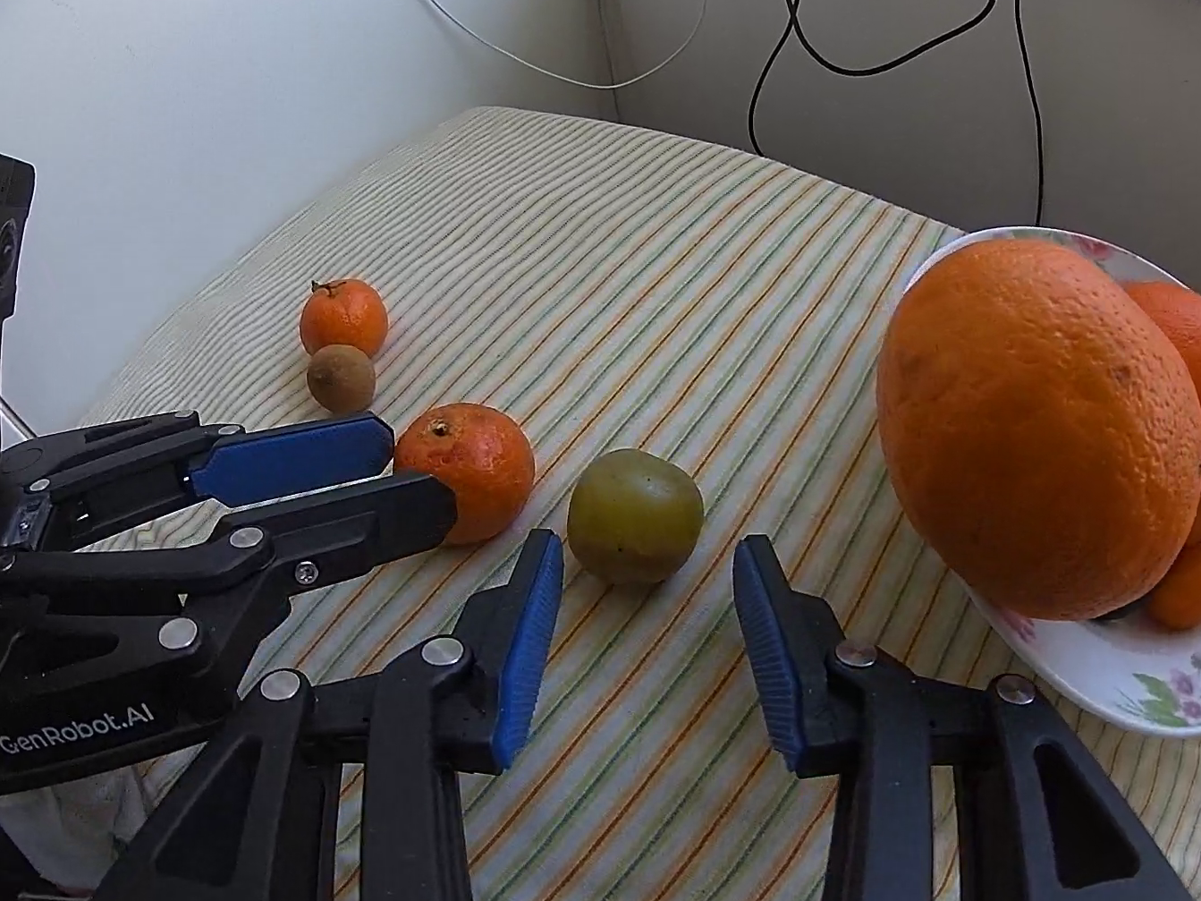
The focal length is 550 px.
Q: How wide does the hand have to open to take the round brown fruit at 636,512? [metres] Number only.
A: 0.030
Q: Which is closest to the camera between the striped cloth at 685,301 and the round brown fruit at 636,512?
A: round brown fruit
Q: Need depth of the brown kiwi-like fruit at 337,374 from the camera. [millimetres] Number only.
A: 170
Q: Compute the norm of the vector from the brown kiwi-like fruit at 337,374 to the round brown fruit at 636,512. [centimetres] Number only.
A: 12.2
